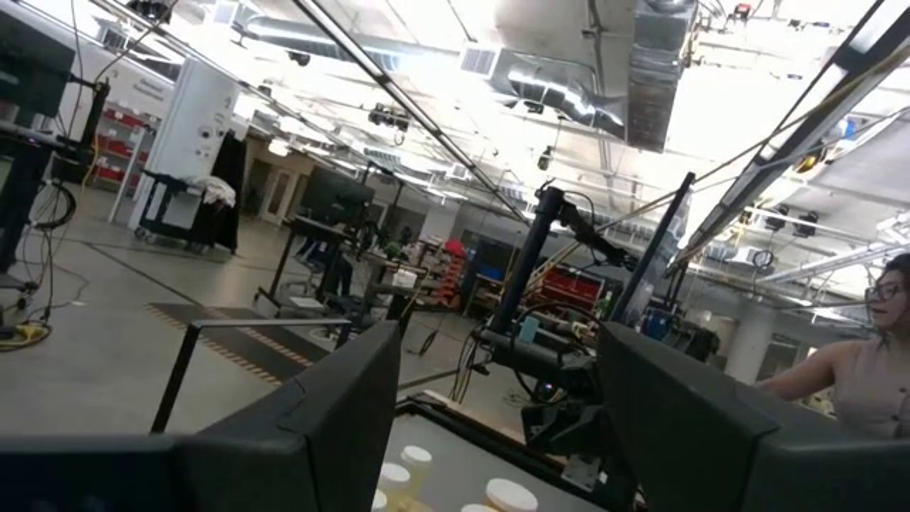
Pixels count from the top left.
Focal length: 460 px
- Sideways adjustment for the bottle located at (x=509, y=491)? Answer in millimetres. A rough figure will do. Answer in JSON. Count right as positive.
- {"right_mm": 31}
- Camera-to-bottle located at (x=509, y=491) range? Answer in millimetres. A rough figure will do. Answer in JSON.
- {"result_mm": 380}
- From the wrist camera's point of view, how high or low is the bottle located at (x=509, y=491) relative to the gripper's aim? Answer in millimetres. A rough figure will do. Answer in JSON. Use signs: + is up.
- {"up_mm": -254}
